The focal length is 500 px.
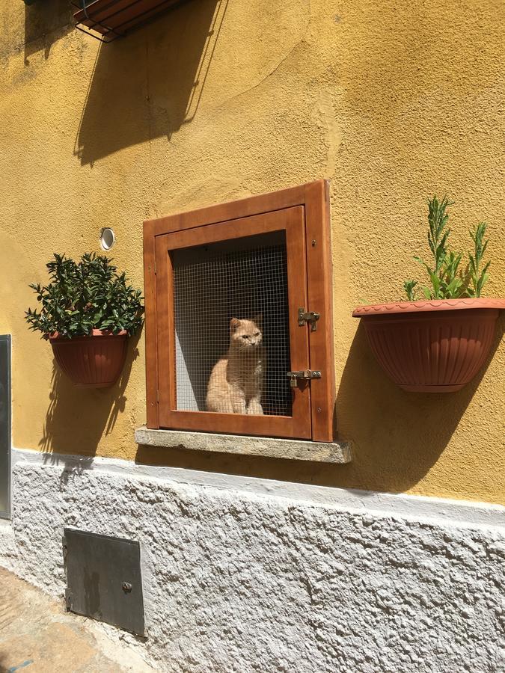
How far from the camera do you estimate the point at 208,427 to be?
2.76m

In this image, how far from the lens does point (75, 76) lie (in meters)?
3.54

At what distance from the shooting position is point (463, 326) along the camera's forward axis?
186cm

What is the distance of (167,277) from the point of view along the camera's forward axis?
298cm

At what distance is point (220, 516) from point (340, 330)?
121 cm

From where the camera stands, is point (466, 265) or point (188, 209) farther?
point (188, 209)

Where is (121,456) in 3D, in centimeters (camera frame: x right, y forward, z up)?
(-84, 324, -77)

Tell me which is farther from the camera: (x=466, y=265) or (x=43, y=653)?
(x=43, y=653)

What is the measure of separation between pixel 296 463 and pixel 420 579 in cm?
74

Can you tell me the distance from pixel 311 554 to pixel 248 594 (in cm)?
46

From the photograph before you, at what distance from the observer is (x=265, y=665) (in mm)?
2529

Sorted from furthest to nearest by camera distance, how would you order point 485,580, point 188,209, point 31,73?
point 31,73 > point 188,209 > point 485,580

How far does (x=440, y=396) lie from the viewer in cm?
217

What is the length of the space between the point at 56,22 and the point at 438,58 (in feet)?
9.53

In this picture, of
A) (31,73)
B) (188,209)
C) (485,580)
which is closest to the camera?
(485,580)

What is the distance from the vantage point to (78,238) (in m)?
3.50

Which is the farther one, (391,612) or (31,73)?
(31,73)

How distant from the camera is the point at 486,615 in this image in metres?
1.99

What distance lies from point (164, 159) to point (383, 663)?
2.90 meters

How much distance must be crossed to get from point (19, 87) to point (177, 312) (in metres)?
2.40

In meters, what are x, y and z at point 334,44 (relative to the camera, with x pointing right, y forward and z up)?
(0.40, 2.47, 1.44)

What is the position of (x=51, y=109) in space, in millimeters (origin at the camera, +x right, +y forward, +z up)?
(-1472, 3686, 1667)

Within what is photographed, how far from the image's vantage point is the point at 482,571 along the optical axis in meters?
2.01
